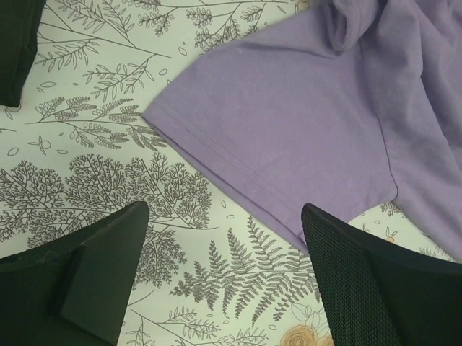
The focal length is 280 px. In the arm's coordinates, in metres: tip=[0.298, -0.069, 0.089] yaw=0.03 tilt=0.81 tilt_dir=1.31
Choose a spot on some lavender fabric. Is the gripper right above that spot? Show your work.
Lavender fabric: pixel (329, 109)
Where the gripper would land: (196, 188)
Error right in the picture ≈ 0.114 m
Error up in the picture ≈ 0.064 m
Picture right, in the arm's axes = (cos(yaw), sin(yaw)) = (cos(0.03), sin(0.03)) = (1.000, 0.030)
Picture up, in the arm's axes = (-sin(yaw), cos(yaw)) = (-0.030, 1.000)
Move = error right × picture right + error up × picture up = 0.114 × (1.000, 0.030) + 0.064 × (-0.030, 1.000) = (0.112, 0.067) m
Goal = tip + move = (0.298, -0.069) + (0.112, 0.067) = (0.410, -0.002) m
Length of the move = √(0.112² + 0.067²) = 0.131 m
Lined up (within 0.02 m)? 0.131 ≥ 0.02, so no
